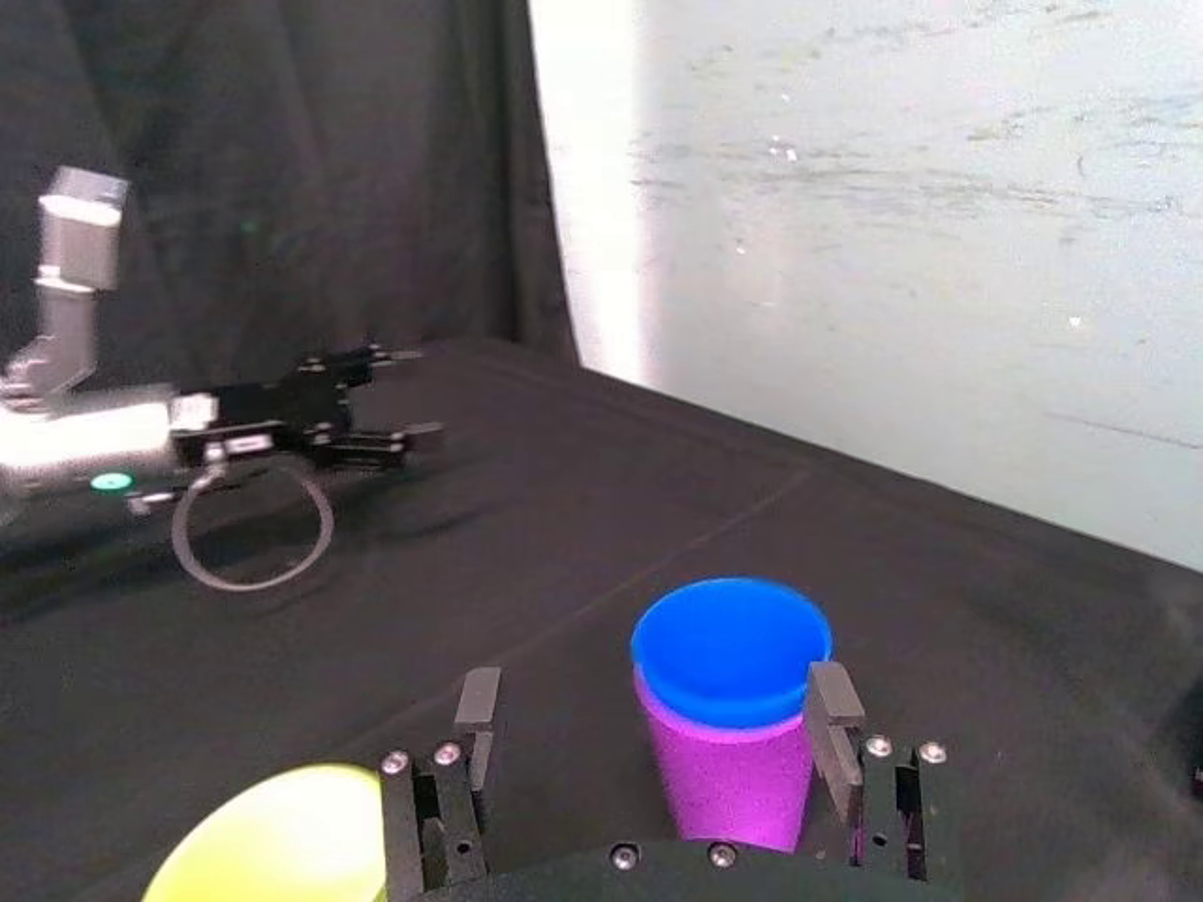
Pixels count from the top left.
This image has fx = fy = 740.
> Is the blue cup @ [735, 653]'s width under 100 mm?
Yes
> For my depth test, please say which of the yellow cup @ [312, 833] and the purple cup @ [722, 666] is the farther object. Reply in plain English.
I'd go with the purple cup.
